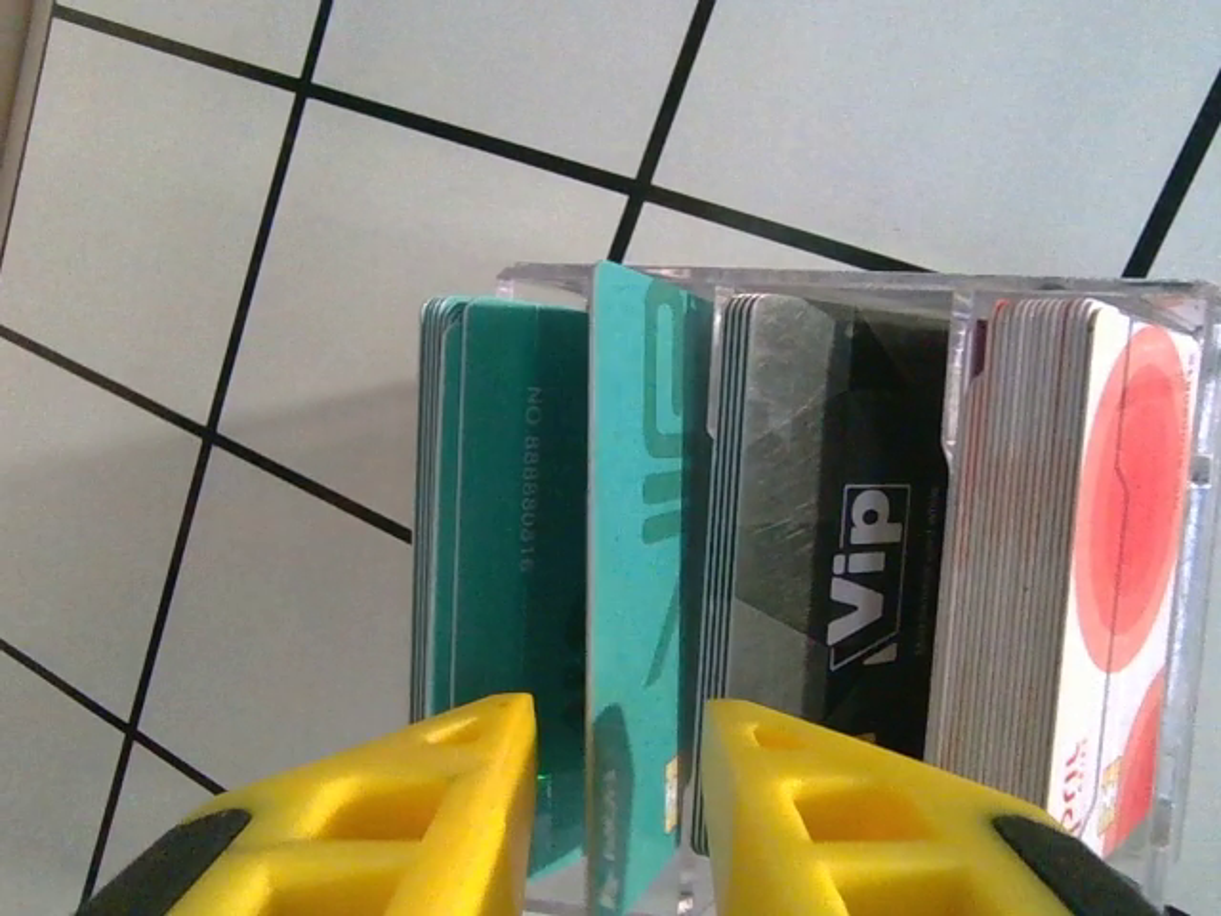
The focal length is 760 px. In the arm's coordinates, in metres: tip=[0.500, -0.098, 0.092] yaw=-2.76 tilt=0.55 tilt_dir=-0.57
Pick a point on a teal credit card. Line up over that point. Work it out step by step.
Teal credit card: at (651, 329)
Spot straight below the gripper: (623, 731)
Offset right in the picture: about 0.002 m
Offset up in the picture: about 0.051 m
Picture right, in the arm's axes = (cos(yaw), sin(yaw)) = (cos(-2.76), sin(-2.76)) = (-0.928, -0.372)
Picture up, in the arm's axes = (-sin(yaw), cos(yaw)) = (0.372, -0.928)
Move = offset right * picture right + offset up * picture up = 0.002 * (-0.928, -0.372) + 0.051 * (0.372, -0.928) = (0.017, -0.048) m
Goal = tip + move = (0.500, -0.098) + (0.017, -0.048) = (0.517, -0.146) m
Length of the move = sqrt(0.017^2 + (-0.048)^2) = 0.051 m
Already lined up (within 0.02 m)? 0.051 >= 0.02, so no
